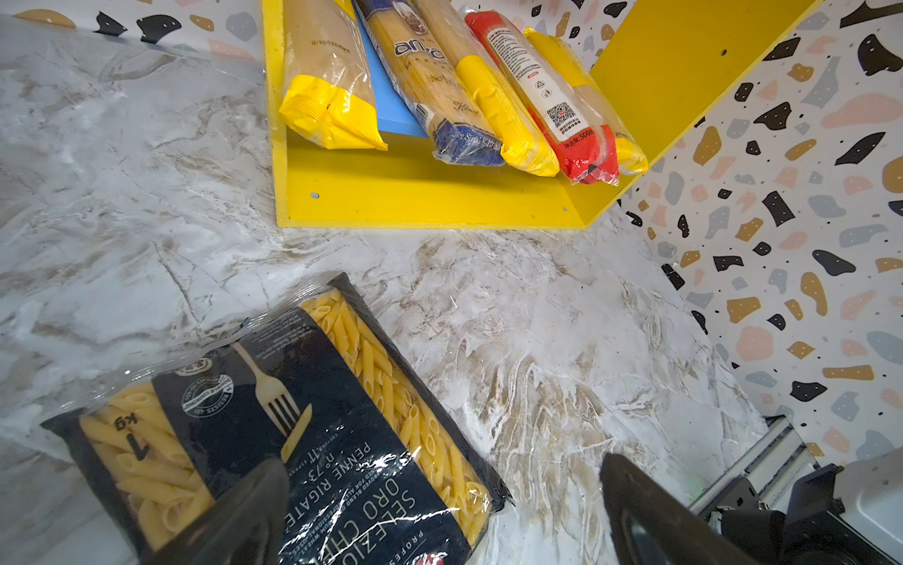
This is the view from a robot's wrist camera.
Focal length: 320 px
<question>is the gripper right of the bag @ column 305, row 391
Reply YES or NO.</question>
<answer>YES</answer>
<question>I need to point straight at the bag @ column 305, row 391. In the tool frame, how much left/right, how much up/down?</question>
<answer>10.3 centimetres left, 7.8 centimetres down</answer>
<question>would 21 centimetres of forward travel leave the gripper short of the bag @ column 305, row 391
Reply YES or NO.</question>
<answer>NO</answer>
